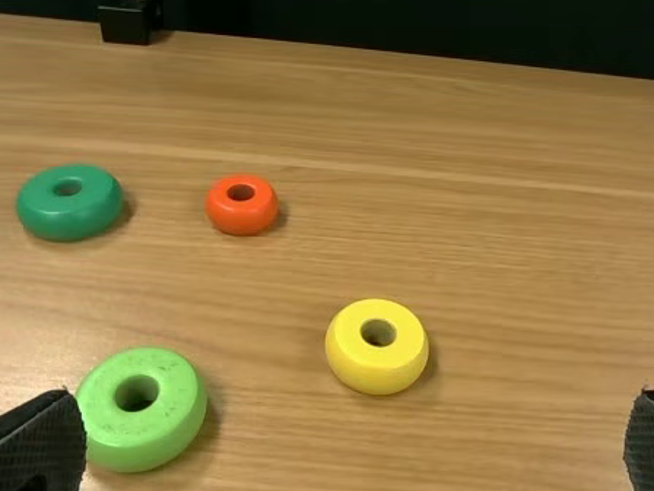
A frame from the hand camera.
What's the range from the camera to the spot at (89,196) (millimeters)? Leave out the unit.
335
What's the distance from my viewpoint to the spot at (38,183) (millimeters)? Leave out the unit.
343
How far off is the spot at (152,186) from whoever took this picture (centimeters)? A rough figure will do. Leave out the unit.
38
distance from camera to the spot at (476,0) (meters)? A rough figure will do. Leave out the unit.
0.64
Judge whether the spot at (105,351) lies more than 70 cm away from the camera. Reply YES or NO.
NO
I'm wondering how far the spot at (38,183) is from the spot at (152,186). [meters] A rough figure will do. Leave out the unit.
0.07
